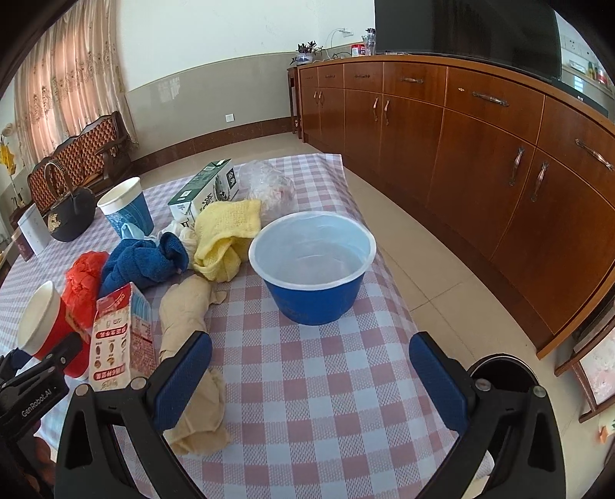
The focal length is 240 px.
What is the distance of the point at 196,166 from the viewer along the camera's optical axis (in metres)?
1.843

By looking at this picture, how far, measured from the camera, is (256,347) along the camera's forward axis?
0.162 meters

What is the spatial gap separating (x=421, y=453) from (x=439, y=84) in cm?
99.3

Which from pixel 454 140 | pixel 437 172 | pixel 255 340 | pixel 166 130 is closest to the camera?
pixel 255 340

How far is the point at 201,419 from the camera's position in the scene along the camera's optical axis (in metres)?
0.095

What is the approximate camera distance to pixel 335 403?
0.129 metres

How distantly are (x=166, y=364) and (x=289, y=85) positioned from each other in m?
2.633

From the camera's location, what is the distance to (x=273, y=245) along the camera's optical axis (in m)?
0.181

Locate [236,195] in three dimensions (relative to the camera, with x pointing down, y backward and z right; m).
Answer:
(-0.103, -0.332, -0.111)

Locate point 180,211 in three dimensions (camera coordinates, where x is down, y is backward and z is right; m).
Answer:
(-0.059, -0.231, -0.144)

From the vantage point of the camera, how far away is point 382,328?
0.164 metres

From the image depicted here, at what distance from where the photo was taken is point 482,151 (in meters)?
0.555

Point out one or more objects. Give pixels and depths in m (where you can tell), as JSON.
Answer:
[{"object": "carton", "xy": [119, 337], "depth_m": 0.132}, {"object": "table", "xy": [308, 384], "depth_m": 0.140}, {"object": "blue bowl", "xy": [313, 269], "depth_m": 0.197}, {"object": "black bin", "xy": [499, 370]}]

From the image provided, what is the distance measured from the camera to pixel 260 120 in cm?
217.5

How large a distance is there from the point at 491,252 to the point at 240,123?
8.189ft

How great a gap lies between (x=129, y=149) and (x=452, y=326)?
9.749ft

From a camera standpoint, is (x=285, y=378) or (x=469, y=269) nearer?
(x=285, y=378)

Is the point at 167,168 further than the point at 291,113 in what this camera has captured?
No
